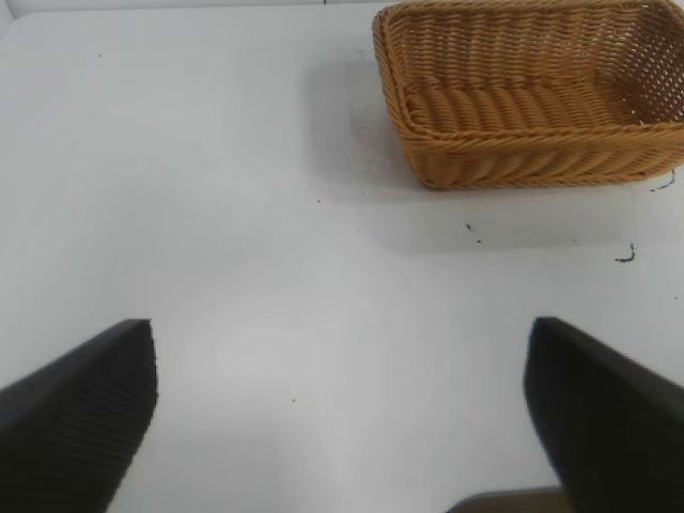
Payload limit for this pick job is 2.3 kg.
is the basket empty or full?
Empty
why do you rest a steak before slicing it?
Resting lets the juices settle back into the meat so fewer run out when you cut it.
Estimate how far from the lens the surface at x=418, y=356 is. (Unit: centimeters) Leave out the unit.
38.6
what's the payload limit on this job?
2.3 kg
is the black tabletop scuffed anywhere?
The tabletop is white, with a few dark marks.
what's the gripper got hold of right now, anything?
Nothing, the gripper isn't holding or touching anything.
